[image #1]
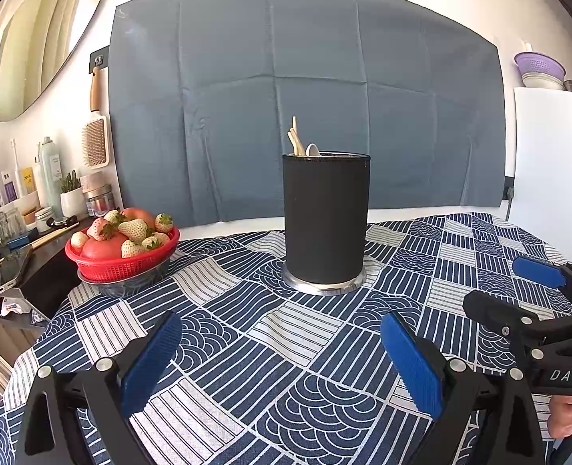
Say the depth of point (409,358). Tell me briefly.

Roughly 7.3 cm.

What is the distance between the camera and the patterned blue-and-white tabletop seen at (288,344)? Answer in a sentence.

The depth is 21.9 cm.

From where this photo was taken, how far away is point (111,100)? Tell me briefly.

About 39.9 cm from the camera.

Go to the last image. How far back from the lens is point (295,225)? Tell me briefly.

28.7 cm, roughly.

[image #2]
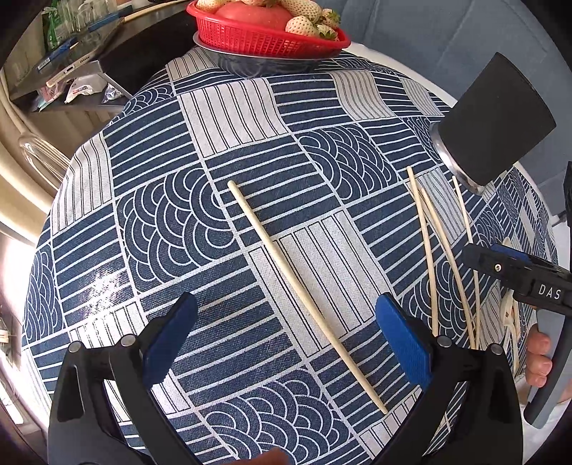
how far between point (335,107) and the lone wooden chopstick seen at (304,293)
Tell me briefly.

About 17.9 cm.

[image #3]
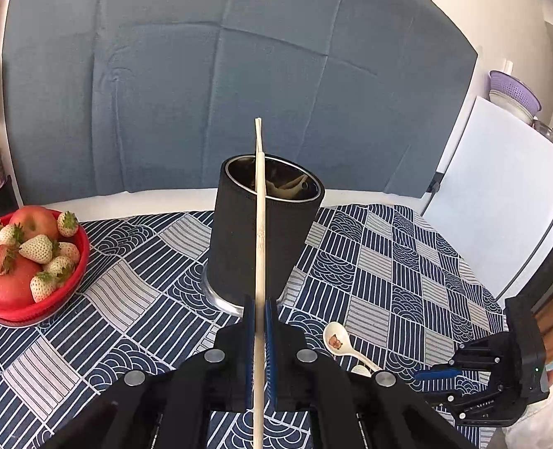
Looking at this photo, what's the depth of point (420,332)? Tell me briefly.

Maybe 34.3 cm.

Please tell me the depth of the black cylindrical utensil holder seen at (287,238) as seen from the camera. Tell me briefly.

Roughly 24.6 cm from the viewpoint.

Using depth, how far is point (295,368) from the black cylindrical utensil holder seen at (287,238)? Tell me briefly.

Just about 17.8 cm.

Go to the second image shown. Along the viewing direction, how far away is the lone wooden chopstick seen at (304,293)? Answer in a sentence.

The lone wooden chopstick seen at (304,293) sits about 12.5 cm away.

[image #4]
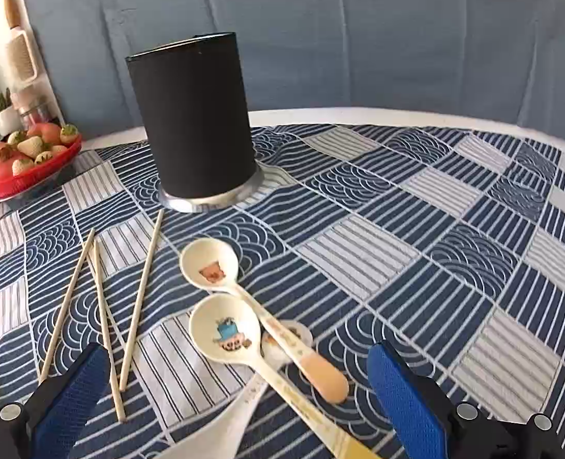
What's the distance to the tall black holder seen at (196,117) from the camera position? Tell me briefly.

25.9 cm, roughly.

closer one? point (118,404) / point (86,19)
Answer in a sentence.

It's point (118,404).

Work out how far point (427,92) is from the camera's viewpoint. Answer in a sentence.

I'd estimate 47.1 cm.

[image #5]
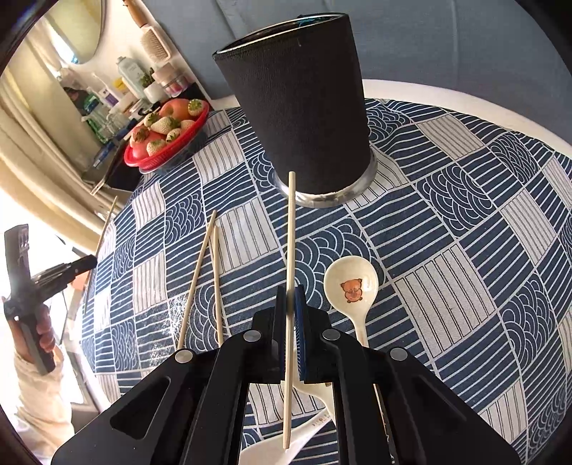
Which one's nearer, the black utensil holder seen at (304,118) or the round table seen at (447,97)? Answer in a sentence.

The black utensil holder is nearer the lens.

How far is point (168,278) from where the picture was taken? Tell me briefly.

Around 23.9 cm.

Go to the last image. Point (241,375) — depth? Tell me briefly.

Looks like 5.9 cm.

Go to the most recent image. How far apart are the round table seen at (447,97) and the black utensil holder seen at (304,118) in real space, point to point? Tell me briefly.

Somewhere around 31.0 cm.

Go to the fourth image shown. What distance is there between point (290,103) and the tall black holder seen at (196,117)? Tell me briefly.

Roughly 29.8 cm in a straight line.

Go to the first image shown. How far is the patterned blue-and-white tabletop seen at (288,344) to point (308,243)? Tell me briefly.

Looks like 11.6 cm.

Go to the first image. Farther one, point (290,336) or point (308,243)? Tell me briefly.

Looks like point (308,243).

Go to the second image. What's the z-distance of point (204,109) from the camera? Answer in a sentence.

It's about 14.9 cm away.

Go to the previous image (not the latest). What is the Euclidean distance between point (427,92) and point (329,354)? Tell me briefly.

48.0 cm

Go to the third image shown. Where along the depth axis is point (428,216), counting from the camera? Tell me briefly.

91.6 cm from the camera.

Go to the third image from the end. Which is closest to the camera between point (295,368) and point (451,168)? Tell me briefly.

point (295,368)

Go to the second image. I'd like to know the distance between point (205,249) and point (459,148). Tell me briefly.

Best guess: 28.0 cm.

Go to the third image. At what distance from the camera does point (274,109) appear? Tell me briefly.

44.4 cm or so.

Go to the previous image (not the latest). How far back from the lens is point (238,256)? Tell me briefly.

25.4 cm.

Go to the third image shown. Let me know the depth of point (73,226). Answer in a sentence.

I'd say 23.7 cm.

